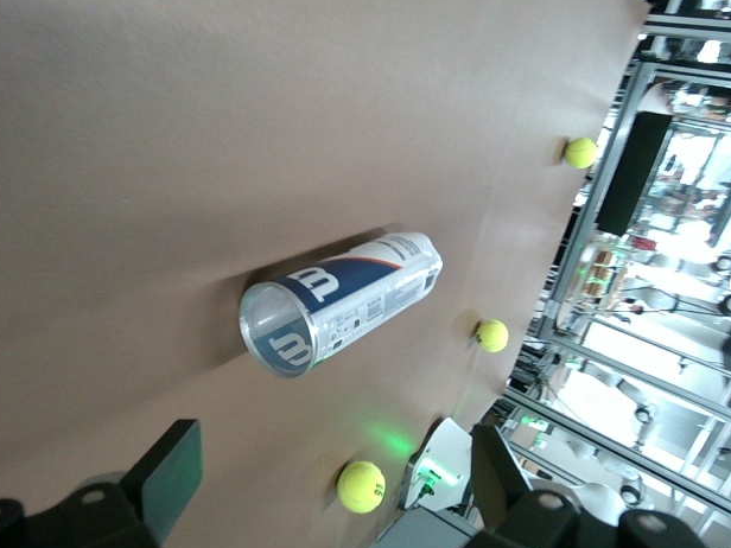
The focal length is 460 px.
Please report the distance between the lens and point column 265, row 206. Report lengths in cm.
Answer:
33.5 centimeters.
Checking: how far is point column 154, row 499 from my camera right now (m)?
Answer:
0.118 meters.
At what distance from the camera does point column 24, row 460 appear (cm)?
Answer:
25.3 centimeters.
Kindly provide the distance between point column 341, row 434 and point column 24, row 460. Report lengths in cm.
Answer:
39.3 centimeters.
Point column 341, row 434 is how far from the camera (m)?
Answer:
0.597 meters.
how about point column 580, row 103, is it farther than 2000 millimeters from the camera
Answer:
No.
